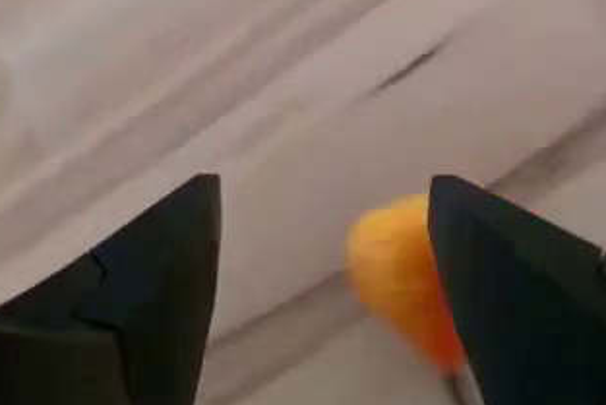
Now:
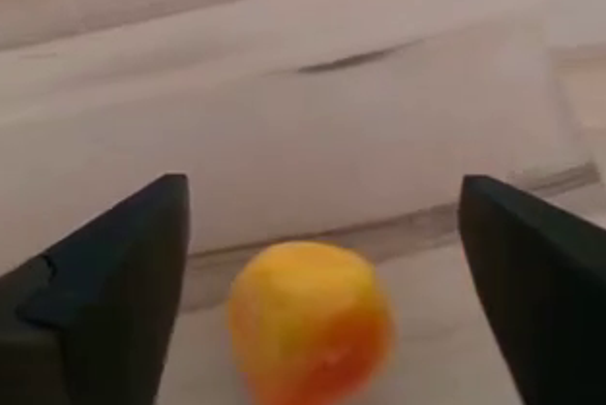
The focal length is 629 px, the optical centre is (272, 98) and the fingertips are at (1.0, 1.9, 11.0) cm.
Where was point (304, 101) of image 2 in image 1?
[383, 114]
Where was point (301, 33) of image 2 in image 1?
[362, 62]
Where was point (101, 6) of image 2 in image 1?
[205, 105]
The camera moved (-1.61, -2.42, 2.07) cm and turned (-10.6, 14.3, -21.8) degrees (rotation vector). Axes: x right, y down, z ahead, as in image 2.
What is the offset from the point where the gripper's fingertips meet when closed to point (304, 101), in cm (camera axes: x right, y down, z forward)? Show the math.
In image 1: (383, 114)
Lens distortion: small
Corrected for the turn = (383, 114) rotated by (10.6, -14.3, 21.8) degrees = (237, 10)
Disparity in y = 10 - 101 = -91 px
Pixels from centre = 10 - 98 = -88 px
Depth = (focal length * move down - pixels from centre * move ahead) / disparity = (629 * (-2.42) - (-88) * 2.07) / (-91) = (-1522.18 - (-182.16)) / (-91) = -1340.02 / (-91) = 14.7 cm
Right of the camera = (x - centre x) * depth / focal length = (304 - 272) * 14.7 / 629 = 0.7 cm
Down from the camera = (y - centre y) * depth / focal length = (101 - 98) * 14.7 / 629 = 0.1 cm
From the fingertips = (right, down, depth) - fingertips = (0.7, 0.1, 14.7) - (1.0, 1.9, 11.0) = (-0.3, -1.8, 3.7) cm
Would the fingertips close on that exact spot? no
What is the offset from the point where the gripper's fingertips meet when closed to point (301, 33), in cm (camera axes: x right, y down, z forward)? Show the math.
In image 1: (362, 62)
Lens distortion: small
Corrected for the turn = (362, 62) rotated by (10.6, -14.3, 21.8) degrees = (237, -47)
Disparity in y = -47 - 33 = -80 px
Pixels from centre = -47 - 98 = -145 px
Depth = (focal length * move down - pixels from centre * move ahead) / disparity = (629 * (-2.42) - (-145) * 2.07) / (-80) = (-1522.18 - (-300.15)) / (-80) = -1222.03 / (-80) = 15.3 cm
Right of the camera = (x - centre x) * depth / focal length = (301 - 272) * 15.3 / 629 = 0.7 cm
Down from the camera = (y - centre y) * depth / focal length = (33 - 98) * 15.3 / 629 = -1.6 cm
From the fingertips = (right, down, depth) - fingertips = (0.7, -1.6, 15.3) - (1.0, 1.9, 11.0) = (-0.3, -3.5, 4.3) cm
Would the fingertips close on that exact spot? no
